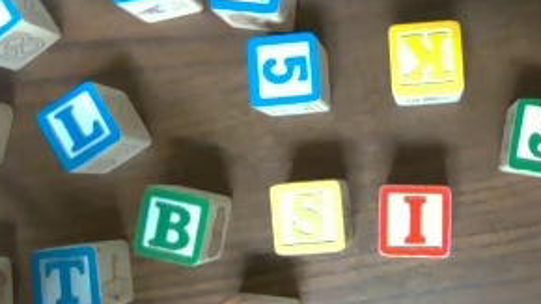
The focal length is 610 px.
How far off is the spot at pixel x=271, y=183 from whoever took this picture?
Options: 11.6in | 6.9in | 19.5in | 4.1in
11.6in
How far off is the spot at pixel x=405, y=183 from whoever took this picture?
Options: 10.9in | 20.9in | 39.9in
10.9in
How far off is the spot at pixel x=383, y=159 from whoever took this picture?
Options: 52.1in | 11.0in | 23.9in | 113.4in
11.0in
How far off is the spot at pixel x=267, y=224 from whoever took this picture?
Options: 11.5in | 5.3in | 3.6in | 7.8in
11.5in
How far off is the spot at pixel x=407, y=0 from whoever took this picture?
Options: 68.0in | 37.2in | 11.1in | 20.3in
11.1in
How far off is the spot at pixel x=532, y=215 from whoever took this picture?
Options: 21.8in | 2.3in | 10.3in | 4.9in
10.3in
